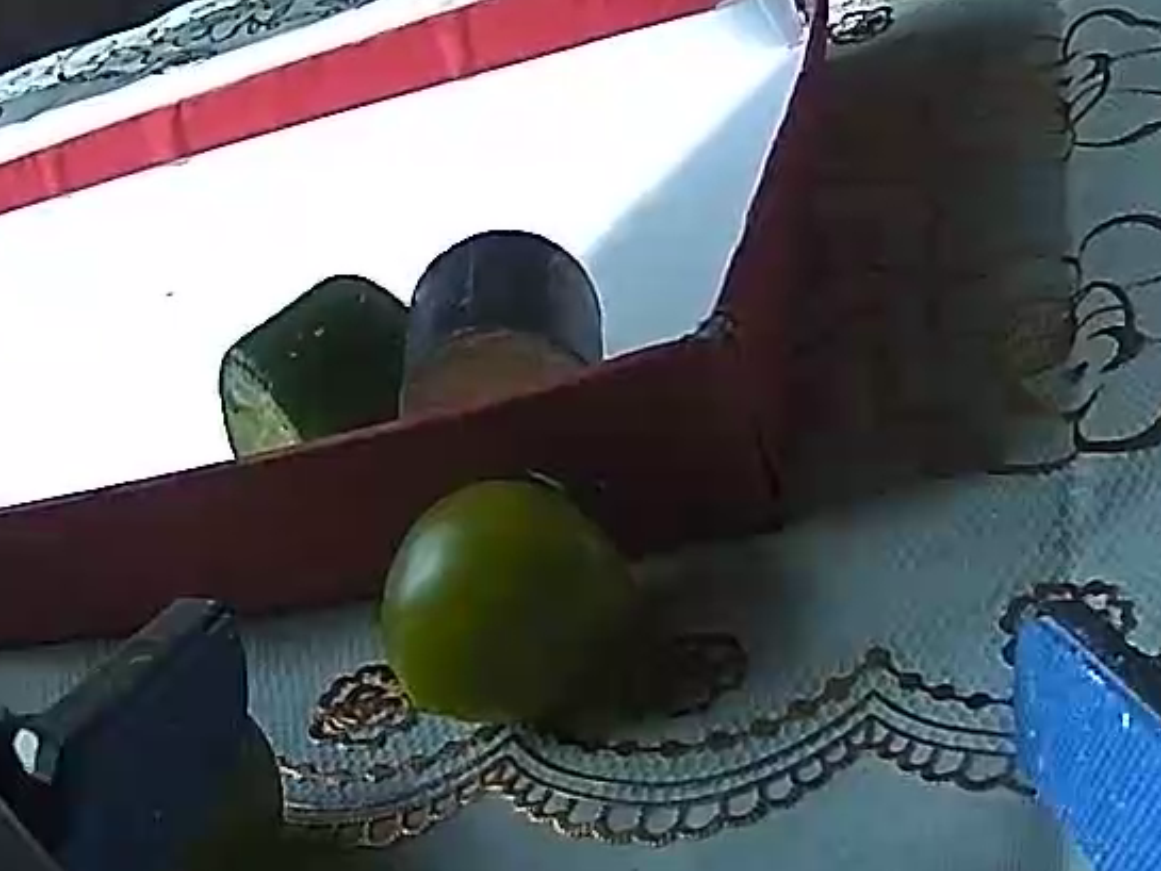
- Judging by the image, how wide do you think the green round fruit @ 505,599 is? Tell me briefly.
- My estimate is 0.032 metres.
